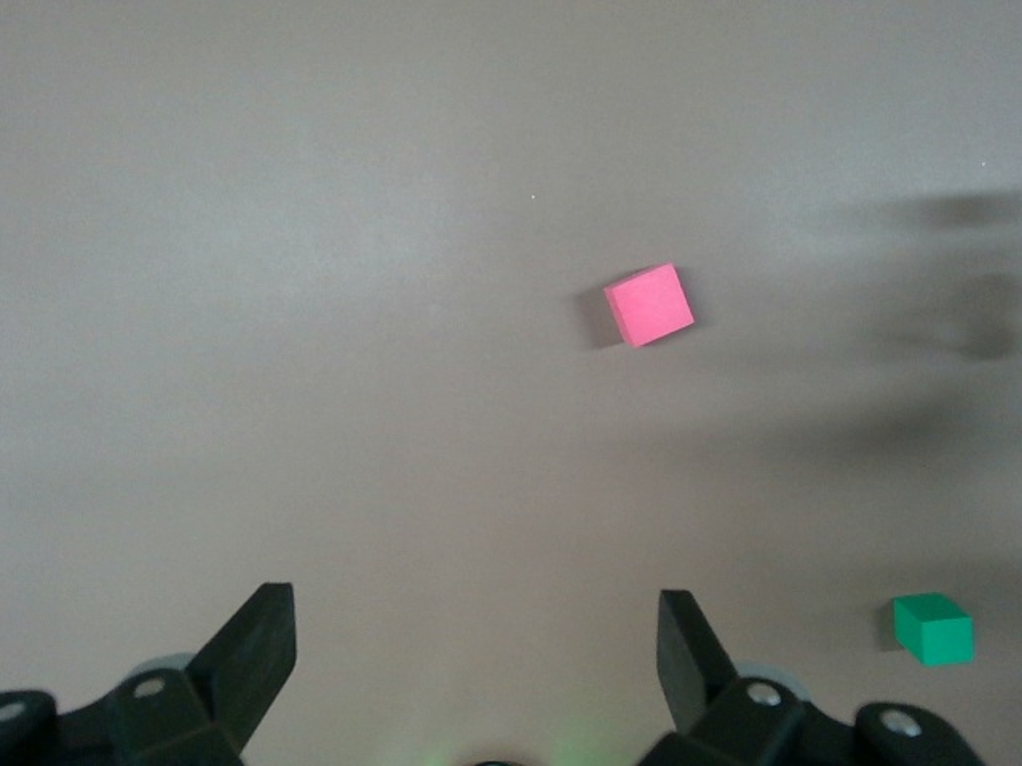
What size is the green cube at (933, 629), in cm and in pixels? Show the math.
Physical size ~ 7.2 cm
Edge pixels: (931, 593), (935, 665)
Size in pixels = sqrt((935 - 931)**2 + (665 - 593)**2) = 72 px
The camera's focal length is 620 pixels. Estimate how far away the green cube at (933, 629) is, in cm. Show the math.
Distance = focal length * physical size / size in pixels = 620 * 7.2 / 72 = 62.0 cm
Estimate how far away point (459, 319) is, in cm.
63.1
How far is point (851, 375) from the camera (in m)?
0.628
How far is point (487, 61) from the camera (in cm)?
58.9
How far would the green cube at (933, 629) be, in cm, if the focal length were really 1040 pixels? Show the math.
Distance = focal length * physical size / size in pixels = 1040 * 7.2 / 72 = 104.0 cm
